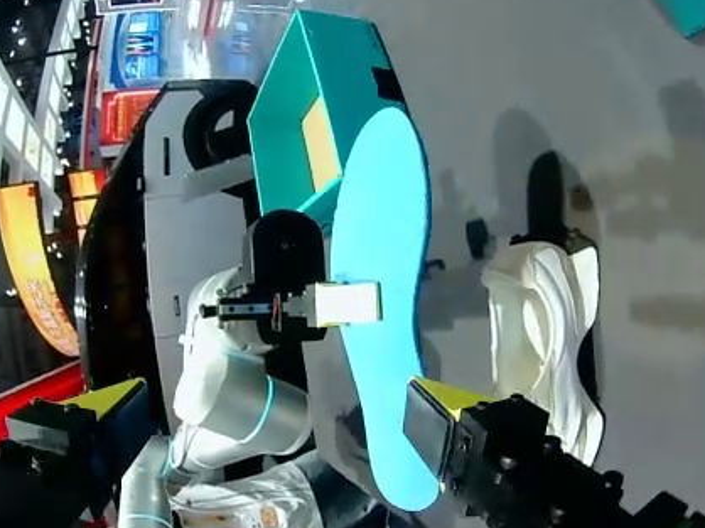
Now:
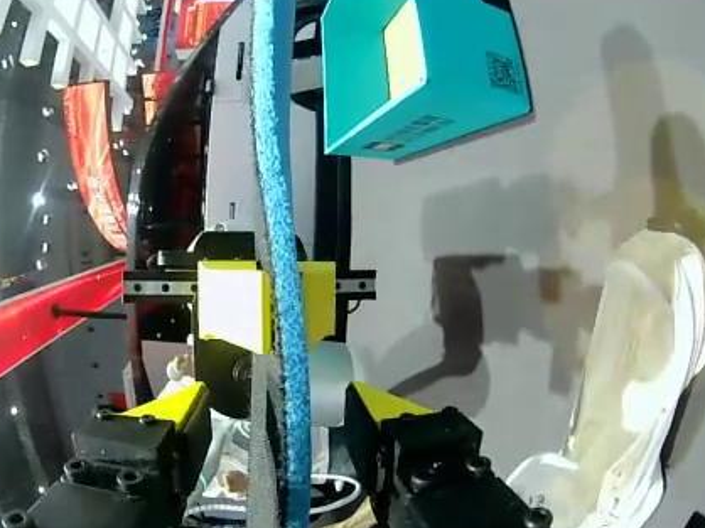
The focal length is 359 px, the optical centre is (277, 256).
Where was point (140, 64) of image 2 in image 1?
[66, 163]
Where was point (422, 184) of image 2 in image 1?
hidden
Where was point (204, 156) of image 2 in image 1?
[143, 252]
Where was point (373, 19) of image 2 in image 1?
[292, 114]
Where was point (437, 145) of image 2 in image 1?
hidden
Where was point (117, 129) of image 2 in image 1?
[49, 231]
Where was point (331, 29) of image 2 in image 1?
[257, 126]
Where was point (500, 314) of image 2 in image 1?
[433, 338]
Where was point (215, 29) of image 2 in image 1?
[140, 125]
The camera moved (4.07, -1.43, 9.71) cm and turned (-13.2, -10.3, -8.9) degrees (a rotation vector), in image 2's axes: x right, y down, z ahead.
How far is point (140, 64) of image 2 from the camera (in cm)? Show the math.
In image 1: (66, 163)
Lens distortion: too large to triangulate
Depth ≈ 592.8 cm
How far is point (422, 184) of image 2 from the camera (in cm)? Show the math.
In image 1: hidden, so can't triangulate
Depth ≈ 54.5 cm
